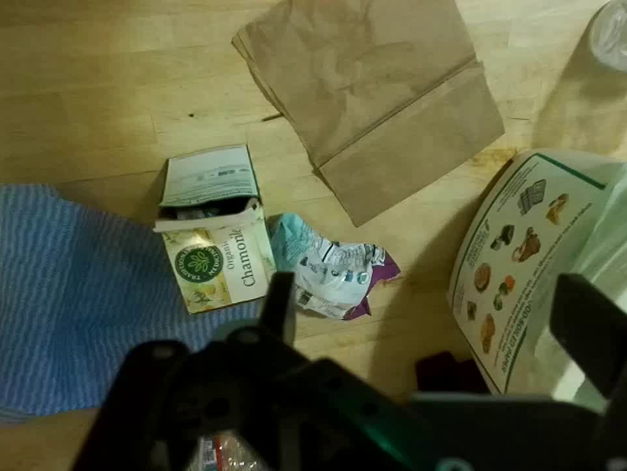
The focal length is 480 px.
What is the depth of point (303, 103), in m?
0.399
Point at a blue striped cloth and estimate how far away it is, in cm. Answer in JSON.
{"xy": [89, 301], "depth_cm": 40.3}
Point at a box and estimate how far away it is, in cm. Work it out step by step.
Pixel: (211, 227)
Edges: (163, 240), (263, 217)
Apparent span = √((263 - 163)² + (240 - 217)²) = 103 px
True span ≈ 6.6 cm
Distance from the camera = focal length × true span / apparent span = 480 × 6.6 / 103 = 30.8 cm
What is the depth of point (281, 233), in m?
0.435
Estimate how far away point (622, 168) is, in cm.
34.5
